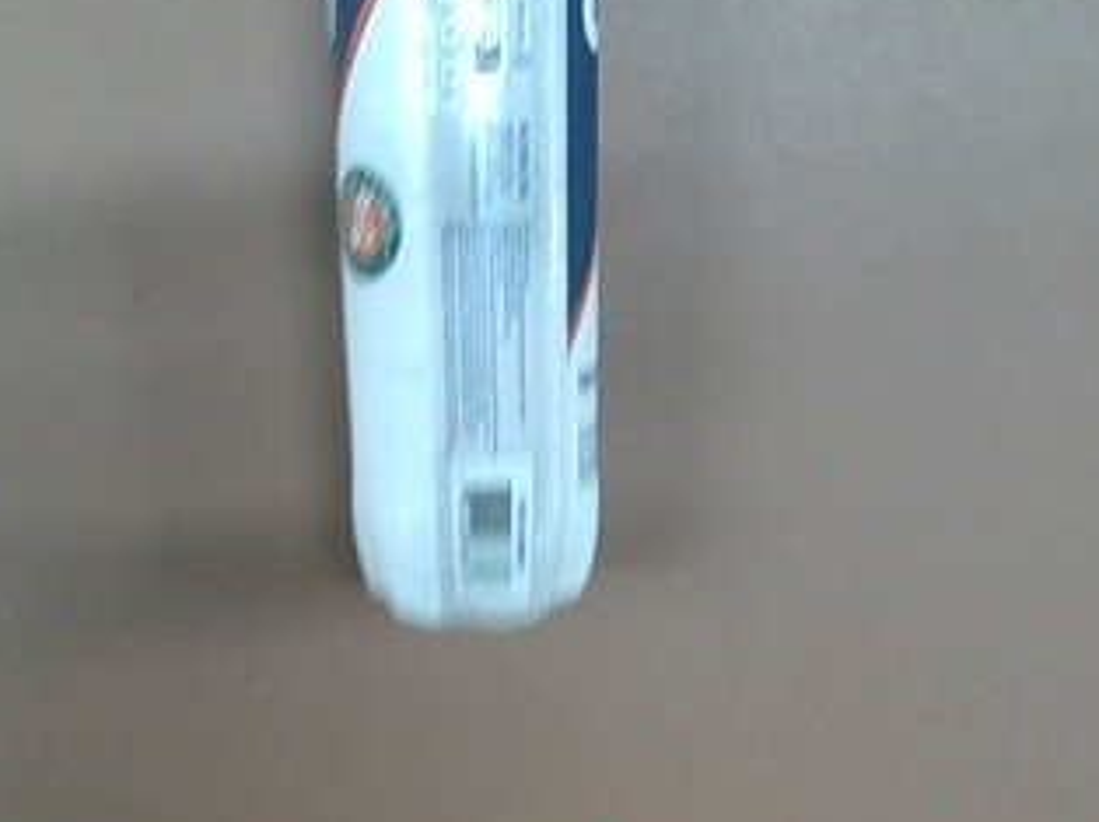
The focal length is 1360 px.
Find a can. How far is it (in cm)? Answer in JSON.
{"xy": [470, 229], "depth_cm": 35.6}
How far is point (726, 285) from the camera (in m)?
0.430
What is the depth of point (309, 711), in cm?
48.4
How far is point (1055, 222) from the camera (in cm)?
42.0
